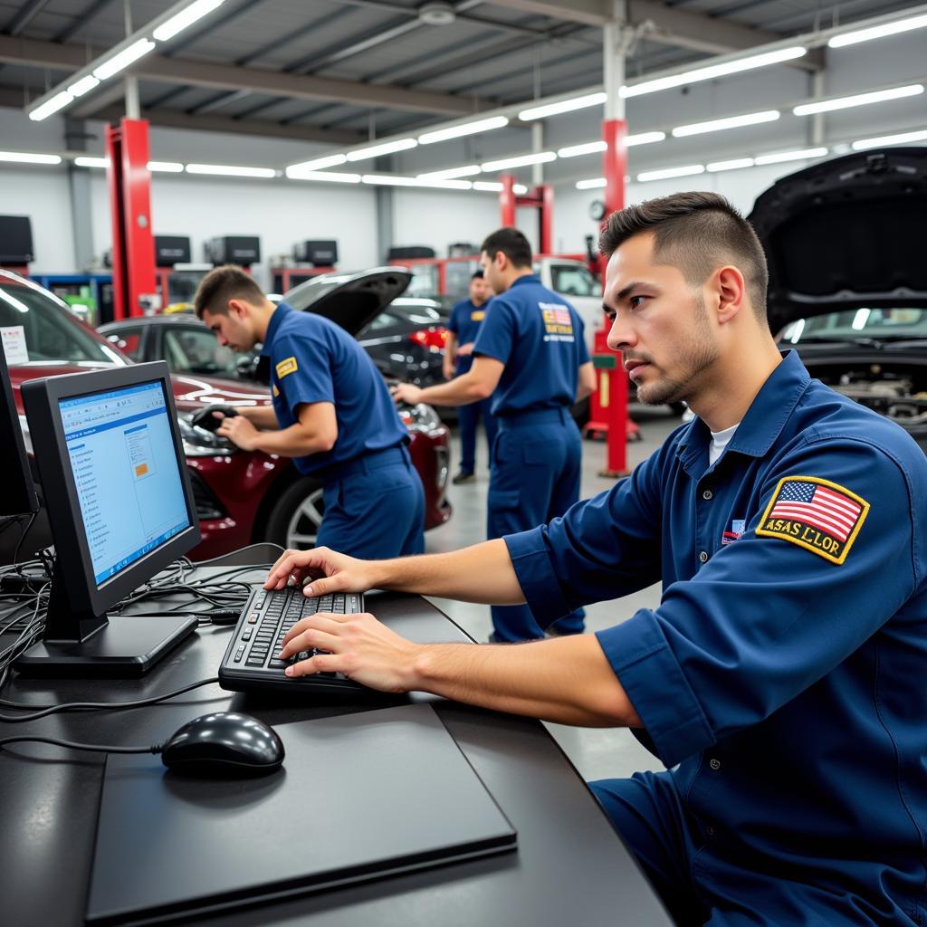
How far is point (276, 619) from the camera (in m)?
1.312
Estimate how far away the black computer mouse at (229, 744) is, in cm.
100.2
